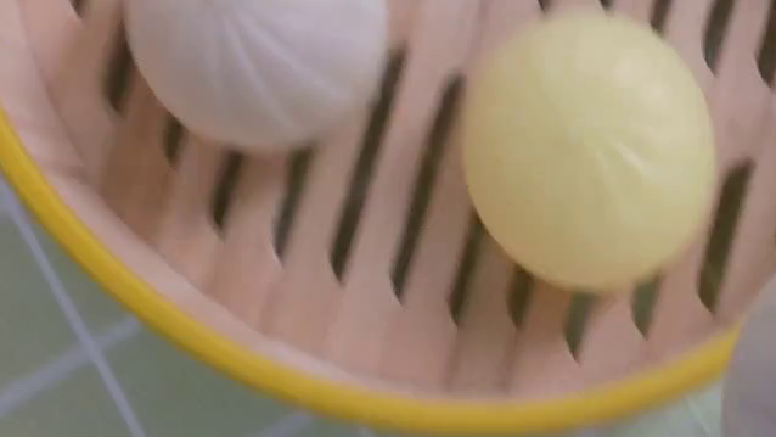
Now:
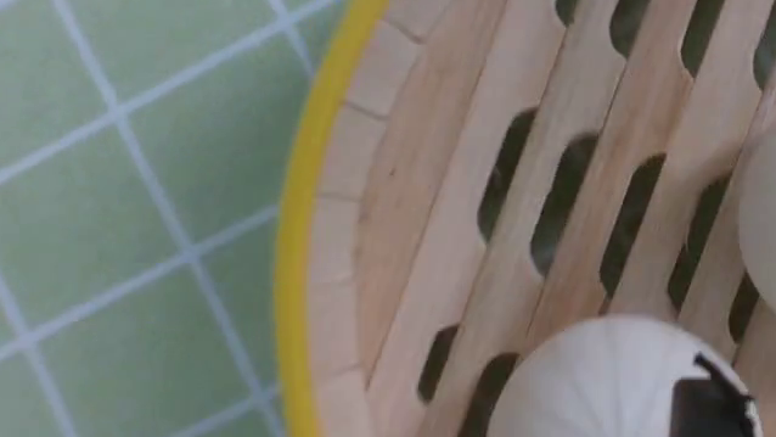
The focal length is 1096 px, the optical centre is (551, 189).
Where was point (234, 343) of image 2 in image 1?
out of view
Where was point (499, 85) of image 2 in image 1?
out of view
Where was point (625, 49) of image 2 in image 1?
out of view
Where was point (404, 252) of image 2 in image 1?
out of view
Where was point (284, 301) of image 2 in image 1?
out of view
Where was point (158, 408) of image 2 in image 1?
out of view
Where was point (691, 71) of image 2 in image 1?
out of view
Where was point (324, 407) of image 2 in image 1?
out of view
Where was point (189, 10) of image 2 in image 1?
out of view
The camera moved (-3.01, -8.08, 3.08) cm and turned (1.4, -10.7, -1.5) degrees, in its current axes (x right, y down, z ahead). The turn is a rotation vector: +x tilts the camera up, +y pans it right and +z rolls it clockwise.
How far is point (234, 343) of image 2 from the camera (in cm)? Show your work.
Same point in image 1: out of view, so can't triangulate
Depth by eye ≈ 26.2 cm
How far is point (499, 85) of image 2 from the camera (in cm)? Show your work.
Same point in image 1: out of view, so can't triangulate
Depth by eye ≈ 22.5 cm
